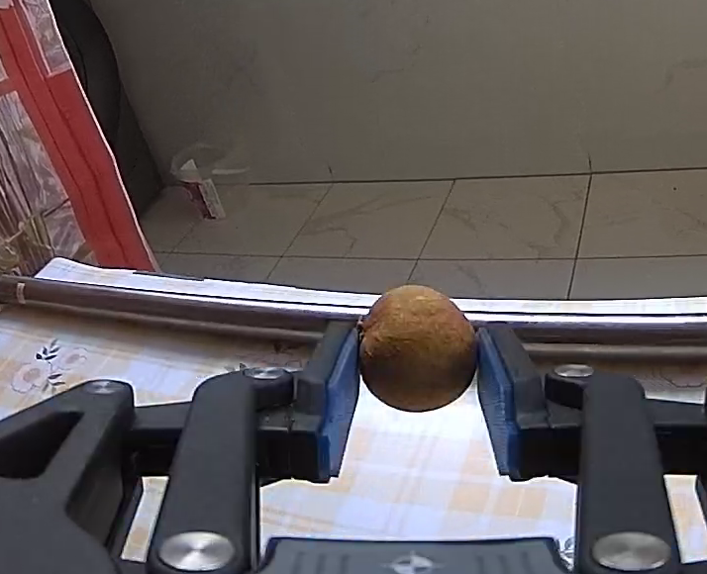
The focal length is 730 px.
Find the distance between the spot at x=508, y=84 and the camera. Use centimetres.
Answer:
138.8 centimetres
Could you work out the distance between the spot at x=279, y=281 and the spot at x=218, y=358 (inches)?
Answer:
37.5 inches
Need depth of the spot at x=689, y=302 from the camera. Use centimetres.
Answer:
45.6 centimetres
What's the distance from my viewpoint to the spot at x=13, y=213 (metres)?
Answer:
0.963 metres
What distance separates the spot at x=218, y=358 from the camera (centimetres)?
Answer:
52.2 centimetres
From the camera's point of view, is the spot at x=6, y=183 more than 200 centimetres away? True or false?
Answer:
False
